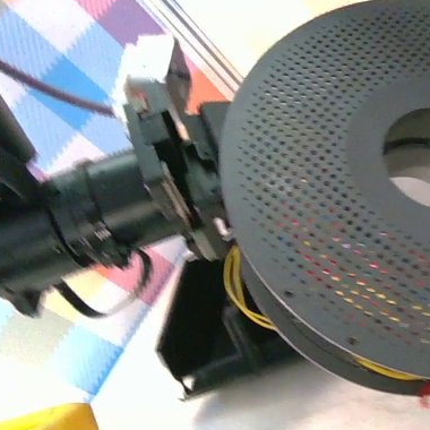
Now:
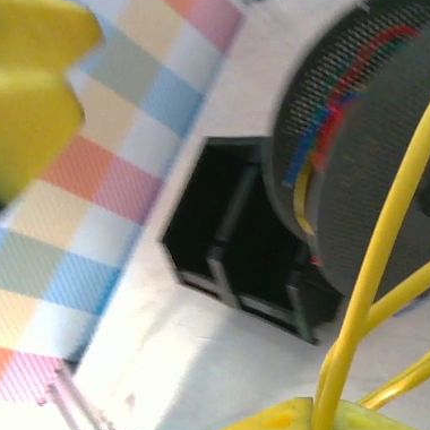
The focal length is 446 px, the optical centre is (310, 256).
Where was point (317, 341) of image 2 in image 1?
hidden
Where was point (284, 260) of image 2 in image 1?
hidden
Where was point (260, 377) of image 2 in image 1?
[265, 417]
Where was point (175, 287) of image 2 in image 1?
hidden
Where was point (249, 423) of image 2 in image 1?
moved
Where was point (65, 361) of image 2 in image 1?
out of view
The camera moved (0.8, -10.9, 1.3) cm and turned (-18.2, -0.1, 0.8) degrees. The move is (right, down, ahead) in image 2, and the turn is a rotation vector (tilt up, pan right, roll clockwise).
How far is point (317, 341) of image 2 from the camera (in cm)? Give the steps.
Same point in image 1: hidden, so can't triangulate
Depth ≈ 39.5 cm
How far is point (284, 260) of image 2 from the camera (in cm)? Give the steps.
Same point in image 1: hidden, so can't triangulate
Depth ≈ 48.7 cm
